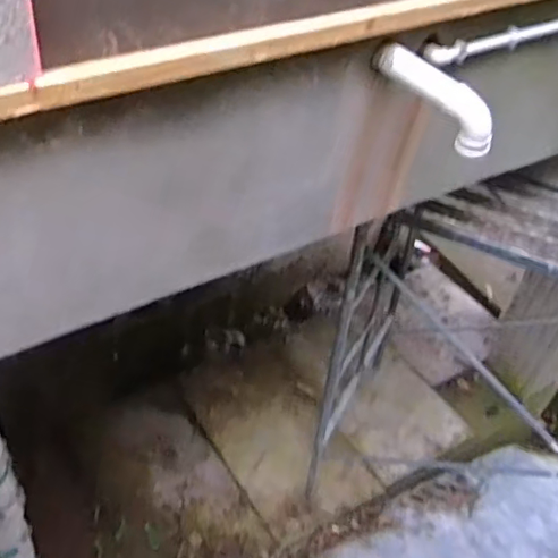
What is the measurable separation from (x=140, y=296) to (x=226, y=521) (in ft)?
6.261

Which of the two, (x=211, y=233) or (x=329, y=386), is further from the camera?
(x=329, y=386)

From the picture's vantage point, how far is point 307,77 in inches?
42.63

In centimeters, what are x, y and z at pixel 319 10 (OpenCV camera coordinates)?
(6.1, -41.1, 99.2)

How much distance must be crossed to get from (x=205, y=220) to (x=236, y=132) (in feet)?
0.562

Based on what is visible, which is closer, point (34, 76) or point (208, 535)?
point (34, 76)

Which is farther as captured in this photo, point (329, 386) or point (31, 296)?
point (329, 386)

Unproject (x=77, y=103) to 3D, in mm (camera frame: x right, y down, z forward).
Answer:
(-262, -227, 829)

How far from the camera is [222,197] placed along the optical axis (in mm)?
1146

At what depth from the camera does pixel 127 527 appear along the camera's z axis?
8.941 feet

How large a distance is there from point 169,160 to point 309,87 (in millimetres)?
271

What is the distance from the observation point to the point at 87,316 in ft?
3.633

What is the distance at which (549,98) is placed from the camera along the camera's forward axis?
66.29 inches

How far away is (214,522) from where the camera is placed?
9.067 ft

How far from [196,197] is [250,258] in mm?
205

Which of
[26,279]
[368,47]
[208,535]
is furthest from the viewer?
[208,535]

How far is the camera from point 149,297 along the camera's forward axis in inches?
46.18

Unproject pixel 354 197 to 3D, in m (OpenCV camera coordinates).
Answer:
(0.157, -0.170, 1.363)

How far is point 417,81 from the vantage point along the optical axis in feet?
3.618

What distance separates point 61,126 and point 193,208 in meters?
0.305

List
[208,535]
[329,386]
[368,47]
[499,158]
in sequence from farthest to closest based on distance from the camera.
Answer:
[208,535] → [329,386] → [499,158] → [368,47]

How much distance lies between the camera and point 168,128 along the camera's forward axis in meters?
0.982

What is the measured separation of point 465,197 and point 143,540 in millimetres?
1894
